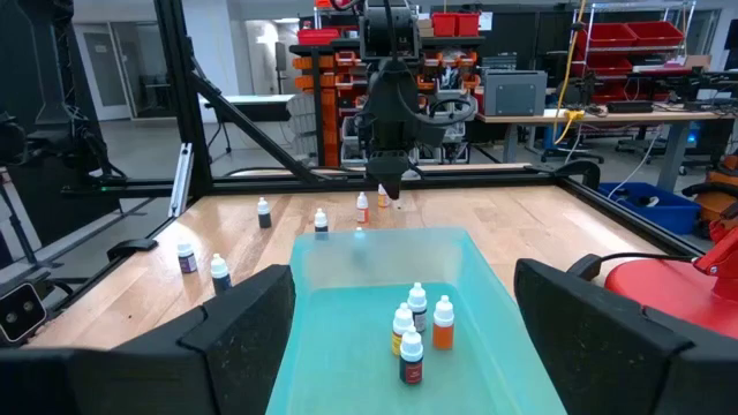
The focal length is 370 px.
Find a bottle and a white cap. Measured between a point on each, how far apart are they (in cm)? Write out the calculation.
Bottle: pixel (444, 307), depth ~ 32.1 cm
White cap: pixel (411, 346), depth ~ 28.5 cm
Difference across the image ~ 3.9 cm
Depth difference = 32.1 - 28.5 = 3.6 cm
Straight-line distance = sqrt(difference across the image**2 + depth difference**2) = sqrt(3.9**2 + 3.6**2) = 5.3 cm
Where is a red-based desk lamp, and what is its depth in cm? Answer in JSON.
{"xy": [685, 286], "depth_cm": 35.3}
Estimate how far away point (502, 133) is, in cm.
249.8
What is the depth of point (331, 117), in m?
2.481
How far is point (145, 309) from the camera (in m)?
0.398
